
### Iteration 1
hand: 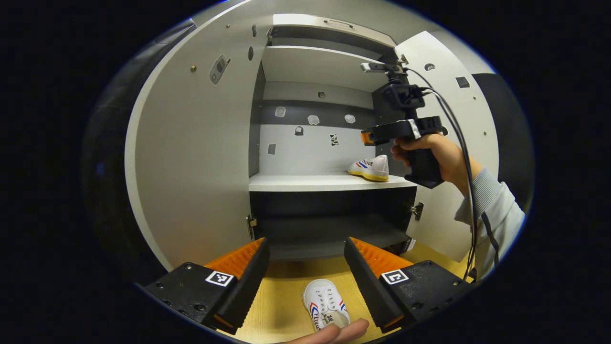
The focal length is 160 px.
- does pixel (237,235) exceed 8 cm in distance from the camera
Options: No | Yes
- Yes
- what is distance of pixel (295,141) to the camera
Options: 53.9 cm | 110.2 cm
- 53.9 cm
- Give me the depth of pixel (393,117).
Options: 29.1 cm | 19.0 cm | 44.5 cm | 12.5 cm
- 44.5 cm
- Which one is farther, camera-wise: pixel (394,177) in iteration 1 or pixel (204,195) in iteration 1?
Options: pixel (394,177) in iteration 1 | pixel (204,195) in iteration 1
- pixel (394,177) in iteration 1
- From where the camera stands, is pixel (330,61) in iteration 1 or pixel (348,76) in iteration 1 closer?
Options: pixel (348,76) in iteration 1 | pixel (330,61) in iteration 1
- pixel (330,61) in iteration 1

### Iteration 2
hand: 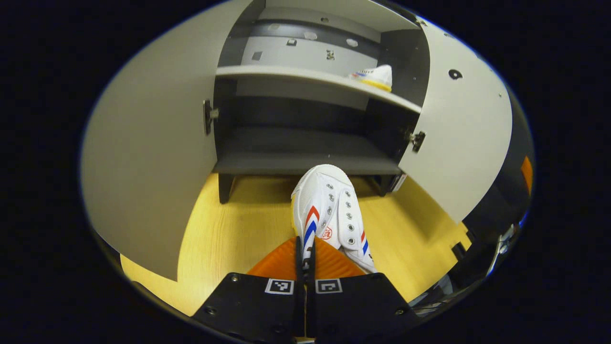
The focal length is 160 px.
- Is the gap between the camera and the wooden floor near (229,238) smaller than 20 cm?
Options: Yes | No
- No
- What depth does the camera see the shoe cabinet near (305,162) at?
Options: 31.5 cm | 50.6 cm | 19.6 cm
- 31.5 cm
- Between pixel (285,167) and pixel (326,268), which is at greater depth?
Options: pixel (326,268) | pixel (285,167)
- pixel (285,167)

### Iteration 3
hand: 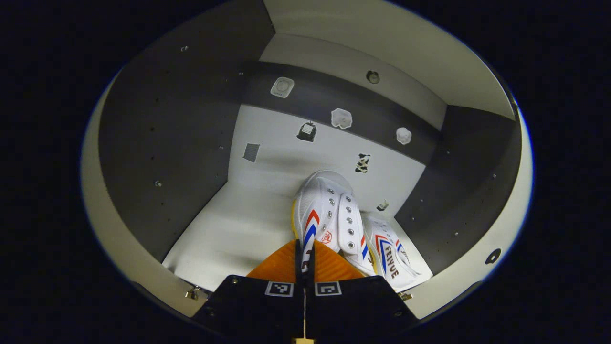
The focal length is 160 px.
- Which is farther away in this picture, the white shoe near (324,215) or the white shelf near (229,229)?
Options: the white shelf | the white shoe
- the white shelf
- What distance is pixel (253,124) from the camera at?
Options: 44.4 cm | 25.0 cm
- 25.0 cm
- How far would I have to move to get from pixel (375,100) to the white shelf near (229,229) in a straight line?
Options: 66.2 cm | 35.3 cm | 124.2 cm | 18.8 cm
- 35.3 cm
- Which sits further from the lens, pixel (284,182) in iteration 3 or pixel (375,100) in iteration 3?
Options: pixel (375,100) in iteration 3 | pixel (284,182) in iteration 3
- pixel (284,182) in iteration 3
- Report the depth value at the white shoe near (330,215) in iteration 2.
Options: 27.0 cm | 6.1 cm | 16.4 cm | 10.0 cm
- 16.4 cm
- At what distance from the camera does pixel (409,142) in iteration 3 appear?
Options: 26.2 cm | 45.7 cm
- 26.2 cm
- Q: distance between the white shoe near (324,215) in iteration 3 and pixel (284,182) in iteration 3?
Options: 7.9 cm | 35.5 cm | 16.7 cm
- 16.7 cm
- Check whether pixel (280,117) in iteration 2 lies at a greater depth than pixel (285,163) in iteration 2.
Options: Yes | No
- Yes
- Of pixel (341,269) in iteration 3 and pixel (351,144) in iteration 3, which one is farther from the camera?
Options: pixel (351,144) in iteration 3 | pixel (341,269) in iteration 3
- pixel (351,144) in iteration 3
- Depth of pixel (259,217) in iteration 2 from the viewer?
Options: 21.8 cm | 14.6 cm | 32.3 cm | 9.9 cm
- 32.3 cm
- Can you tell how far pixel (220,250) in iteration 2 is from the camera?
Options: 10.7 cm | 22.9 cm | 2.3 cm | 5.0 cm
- 22.9 cm
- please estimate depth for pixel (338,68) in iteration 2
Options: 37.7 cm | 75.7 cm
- 37.7 cm
